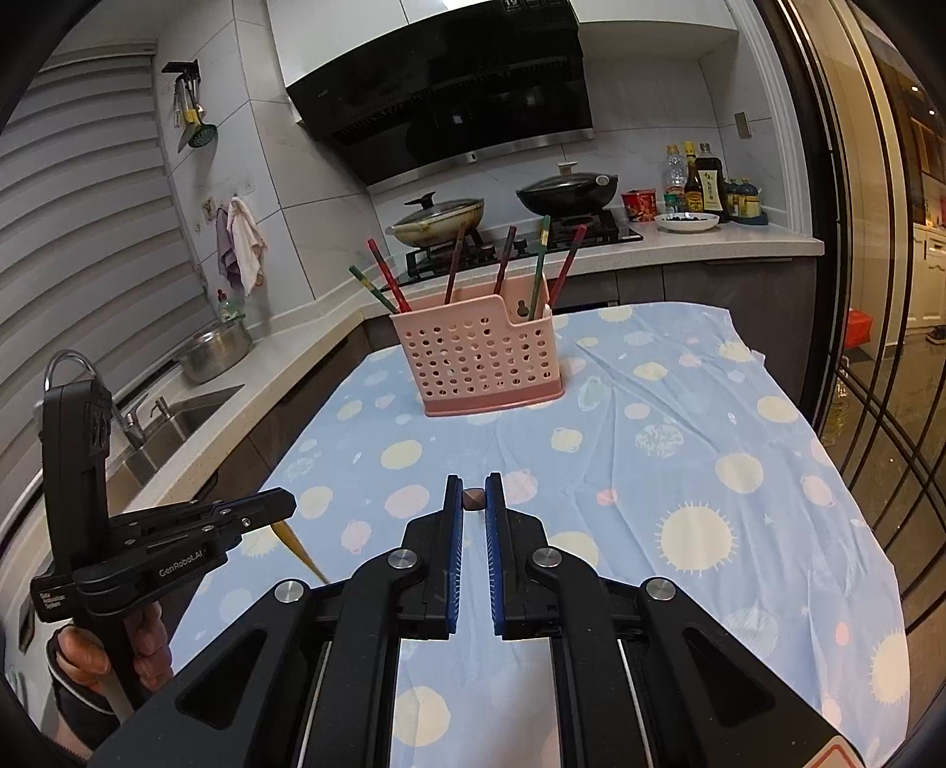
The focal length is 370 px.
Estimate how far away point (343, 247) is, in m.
1.118
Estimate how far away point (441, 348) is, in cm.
42.5
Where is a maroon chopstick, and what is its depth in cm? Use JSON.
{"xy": [579, 236], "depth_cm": 33.3}
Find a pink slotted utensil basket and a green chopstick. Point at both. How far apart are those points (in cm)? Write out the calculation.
Pink slotted utensil basket: at (474, 355), depth ≈ 42.6 cm
Green chopstick: at (547, 220), depth ≈ 39.9 cm
Difference in the image plane ≈ 18.6 cm
Depth difference = 42.6 - 39.9 = 2.7 cm
Total distance = √(difference in the image plane² + depth difference²) = √(18.6² + 2.7²) = 18.8 cm
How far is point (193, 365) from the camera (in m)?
0.814
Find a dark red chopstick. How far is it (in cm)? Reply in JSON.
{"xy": [389, 278], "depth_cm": 44.4}
